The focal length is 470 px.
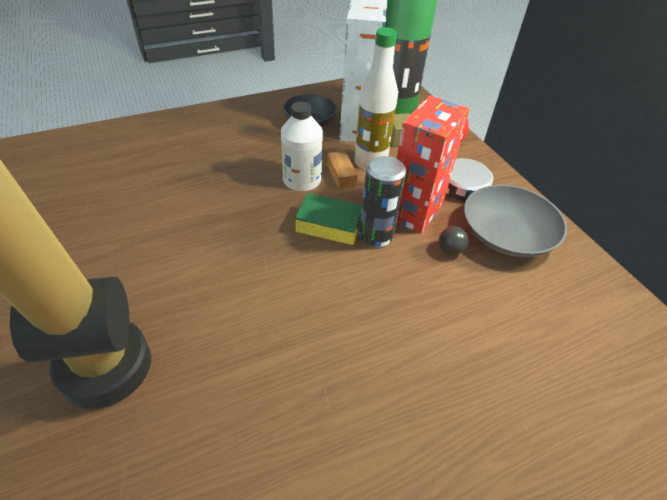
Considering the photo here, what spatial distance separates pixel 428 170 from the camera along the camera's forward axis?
64.5 centimetres

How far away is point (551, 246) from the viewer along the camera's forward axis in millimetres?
689

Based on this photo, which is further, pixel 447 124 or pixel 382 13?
pixel 382 13

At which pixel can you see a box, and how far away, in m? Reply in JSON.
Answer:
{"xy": [428, 158], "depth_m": 0.632}

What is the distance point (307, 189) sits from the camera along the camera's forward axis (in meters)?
0.79

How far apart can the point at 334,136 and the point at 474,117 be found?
1.48m

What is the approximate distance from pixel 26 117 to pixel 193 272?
73.71 inches

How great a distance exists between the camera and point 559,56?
3.619 feet

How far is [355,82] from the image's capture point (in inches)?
31.55

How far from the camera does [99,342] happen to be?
449 millimetres

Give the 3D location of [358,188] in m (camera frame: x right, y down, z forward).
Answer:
(0.043, -0.105, 0.795)

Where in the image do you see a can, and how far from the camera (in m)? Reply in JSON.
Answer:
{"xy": [468, 178], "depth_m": 0.770}

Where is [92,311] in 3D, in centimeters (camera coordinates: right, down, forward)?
(-22.9, 5.8, 44.2)

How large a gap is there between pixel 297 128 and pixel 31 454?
0.53 meters

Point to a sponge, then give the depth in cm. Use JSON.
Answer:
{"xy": [328, 218], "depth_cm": 69.5}

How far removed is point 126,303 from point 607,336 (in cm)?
59.8

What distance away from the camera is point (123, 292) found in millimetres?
507

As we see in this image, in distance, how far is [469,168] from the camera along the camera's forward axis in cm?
78.8

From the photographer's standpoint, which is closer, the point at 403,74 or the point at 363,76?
the point at 363,76

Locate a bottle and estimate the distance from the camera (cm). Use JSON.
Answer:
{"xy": [301, 149], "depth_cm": 72.4}

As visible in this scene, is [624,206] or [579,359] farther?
[624,206]
